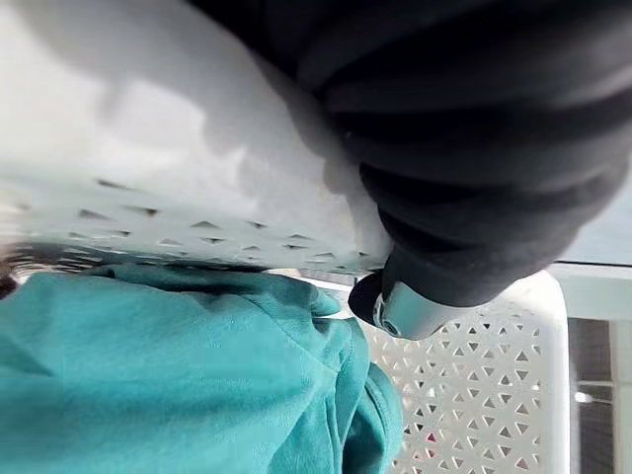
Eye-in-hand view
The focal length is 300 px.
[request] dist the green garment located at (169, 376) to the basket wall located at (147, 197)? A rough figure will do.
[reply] I'd say 6 centimetres.
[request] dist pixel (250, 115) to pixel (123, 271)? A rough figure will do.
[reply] I'd say 7 centimetres.
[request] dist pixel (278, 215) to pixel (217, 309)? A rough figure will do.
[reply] I'd say 5 centimetres.
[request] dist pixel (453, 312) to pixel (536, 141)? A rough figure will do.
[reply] I'd say 6 centimetres.
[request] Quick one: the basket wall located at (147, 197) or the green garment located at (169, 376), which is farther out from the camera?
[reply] The more distant is the green garment.
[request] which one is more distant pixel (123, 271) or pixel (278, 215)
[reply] pixel (123, 271)
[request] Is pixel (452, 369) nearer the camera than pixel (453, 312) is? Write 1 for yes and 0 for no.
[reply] 0
